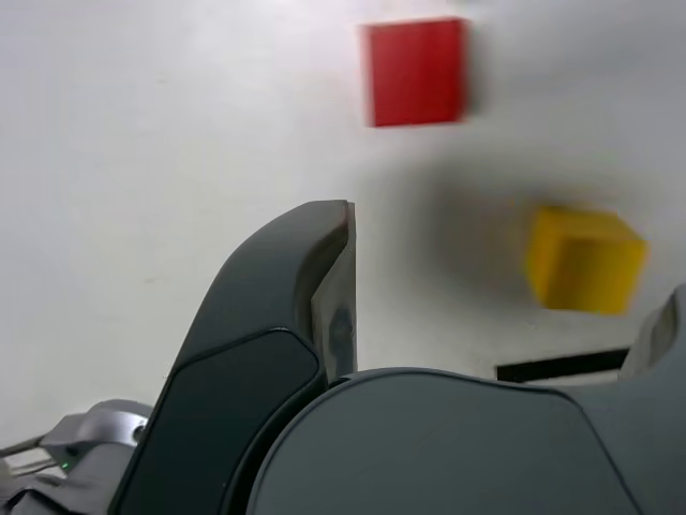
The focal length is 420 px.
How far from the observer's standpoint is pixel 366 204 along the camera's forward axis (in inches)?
9.15

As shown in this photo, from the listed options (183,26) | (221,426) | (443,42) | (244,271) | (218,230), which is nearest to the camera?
(221,426)

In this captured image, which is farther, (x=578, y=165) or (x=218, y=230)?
(x=218, y=230)

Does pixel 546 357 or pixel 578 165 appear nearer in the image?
pixel 578 165

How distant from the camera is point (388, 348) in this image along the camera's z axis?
0.908ft

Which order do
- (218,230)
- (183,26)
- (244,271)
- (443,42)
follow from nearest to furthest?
1. (244,271)
2. (443,42)
3. (183,26)
4. (218,230)

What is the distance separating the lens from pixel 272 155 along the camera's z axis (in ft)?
0.745

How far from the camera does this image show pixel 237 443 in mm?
60

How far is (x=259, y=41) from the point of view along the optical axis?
0.201 meters

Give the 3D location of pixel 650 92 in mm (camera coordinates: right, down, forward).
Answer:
(141, -75, 188)

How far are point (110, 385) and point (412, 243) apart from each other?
26.5 centimetres

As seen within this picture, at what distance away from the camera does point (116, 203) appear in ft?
0.834

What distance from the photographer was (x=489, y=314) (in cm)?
25.5

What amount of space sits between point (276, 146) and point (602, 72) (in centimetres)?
15.9

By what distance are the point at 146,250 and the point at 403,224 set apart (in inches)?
6.44

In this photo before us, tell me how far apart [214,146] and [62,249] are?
0.137m

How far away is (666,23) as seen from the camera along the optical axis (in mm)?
176

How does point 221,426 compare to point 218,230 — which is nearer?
point 221,426

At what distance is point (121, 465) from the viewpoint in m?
0.303

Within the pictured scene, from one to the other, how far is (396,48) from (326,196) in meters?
0.085

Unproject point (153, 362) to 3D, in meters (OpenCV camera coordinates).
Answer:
(-0.139, 0.078, 0.312)

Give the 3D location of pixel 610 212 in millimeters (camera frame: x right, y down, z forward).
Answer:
(139, -23, 214)

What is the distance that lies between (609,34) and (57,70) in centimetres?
27.1
